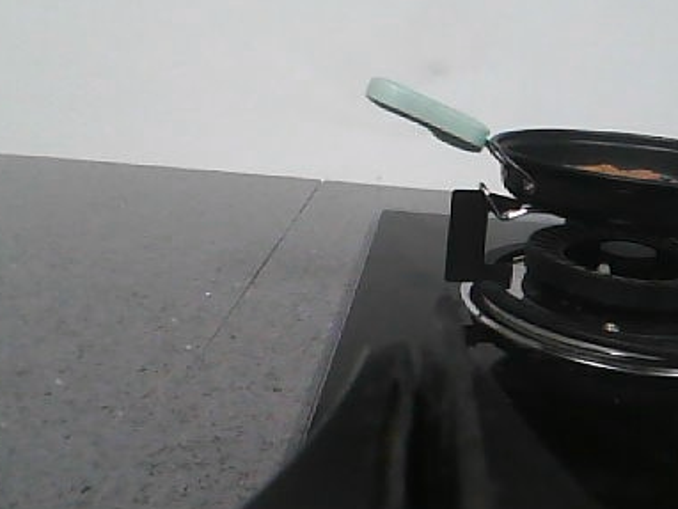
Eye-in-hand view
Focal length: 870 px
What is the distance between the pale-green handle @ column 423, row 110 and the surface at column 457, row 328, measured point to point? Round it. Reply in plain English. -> The real-world distance between the pale-green handle @ column 423, row 110 and the surface at column 457, row 328 is approximately 12 centimeters.
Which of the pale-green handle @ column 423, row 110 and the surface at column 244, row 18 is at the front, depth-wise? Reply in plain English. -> Of the pale-green handle @ column 423, row 110 and the surface at column 244, row 18, the camera is closer to the pale-green handle @ column 423, row 110.
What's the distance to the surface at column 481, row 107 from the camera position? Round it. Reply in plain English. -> From the lens, the surface at column 481, row 107 is about 71 centimeters away.
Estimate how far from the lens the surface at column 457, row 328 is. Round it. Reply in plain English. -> In this image, the depth of the surface at column 457, row 328 is roughly 44 centimeters.
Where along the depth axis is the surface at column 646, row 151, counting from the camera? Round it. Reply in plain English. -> Looking through the camera, the surface at column 646, row 151 is about 51 centimeters away.
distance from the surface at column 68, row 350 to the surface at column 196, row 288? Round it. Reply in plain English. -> Taking depth into account, the surface at column 68, row 350 and the surface at column 196, row 288 are 10 centimeters apart.
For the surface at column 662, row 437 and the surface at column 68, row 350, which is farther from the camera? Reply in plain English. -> Checking the surface at column 662, row 437 against the surface at column 68, row 350, the farther from the camera turns out to be the surface at column 68, row 350.
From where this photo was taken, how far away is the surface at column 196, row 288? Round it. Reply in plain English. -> The range from the camera to the surface at column 196, row 288 is 49 centimeters.
